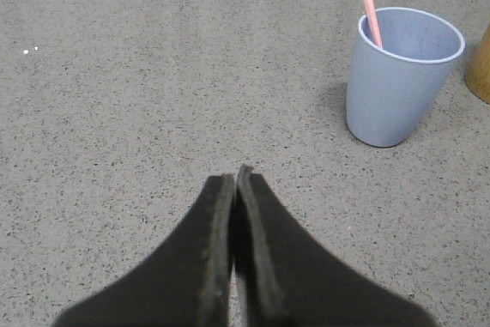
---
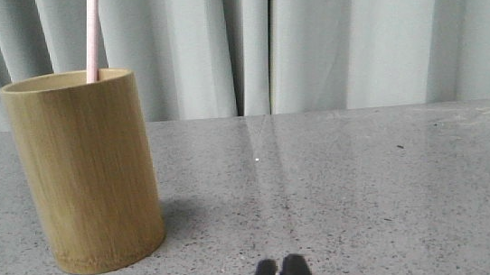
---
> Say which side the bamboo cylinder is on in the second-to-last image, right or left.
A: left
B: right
B
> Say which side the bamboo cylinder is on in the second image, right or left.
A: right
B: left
B
